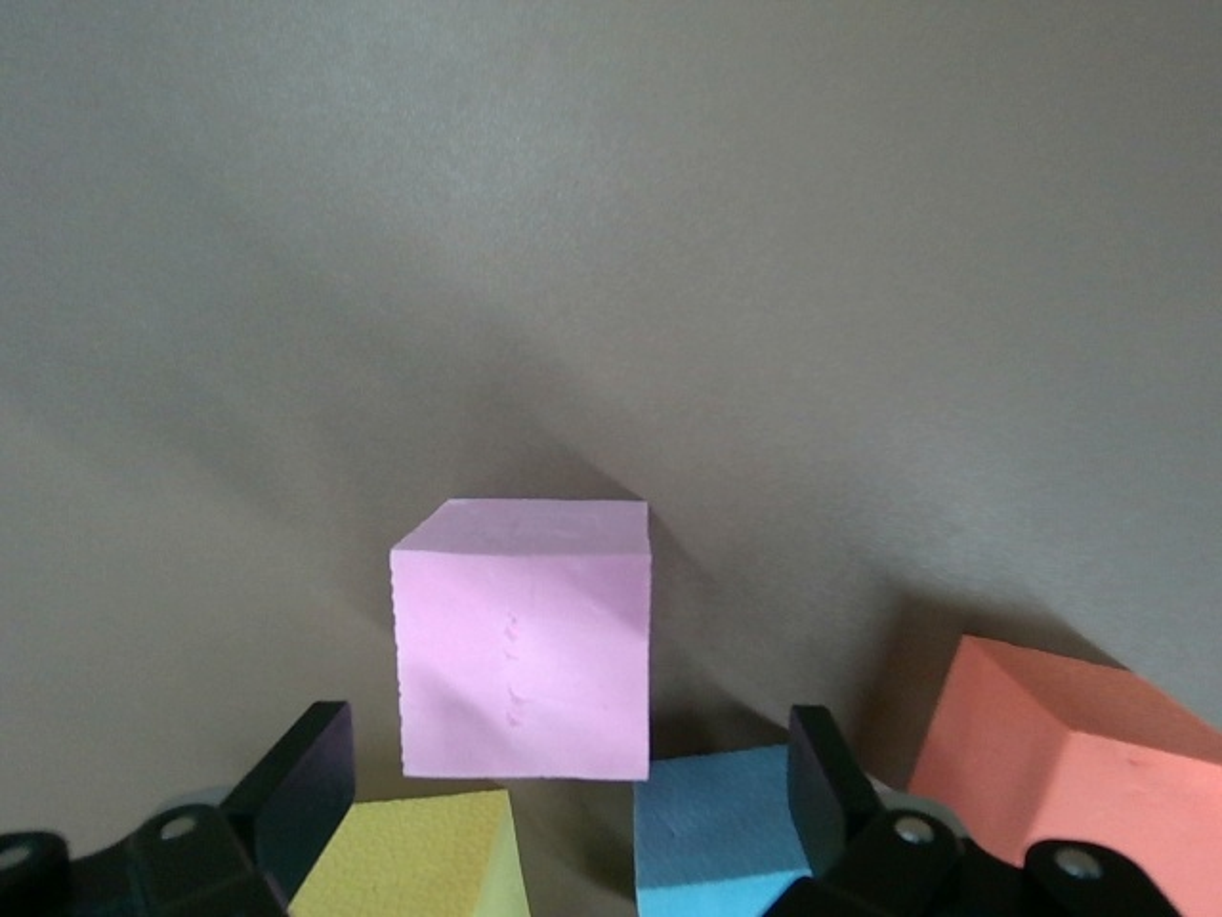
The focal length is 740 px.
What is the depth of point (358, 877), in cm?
21.8
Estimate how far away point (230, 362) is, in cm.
23.0
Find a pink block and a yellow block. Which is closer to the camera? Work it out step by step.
Pink block: at (520, 593), depth ≈ 17.7 cm
Yellow block: at (440, 858), depth ≈ 22.3 cm
Comparison: 17.7 < 22.3
Closer: pink block
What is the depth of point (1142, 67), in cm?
21.0
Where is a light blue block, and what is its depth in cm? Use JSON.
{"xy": [718, 851], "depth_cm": 20.4}
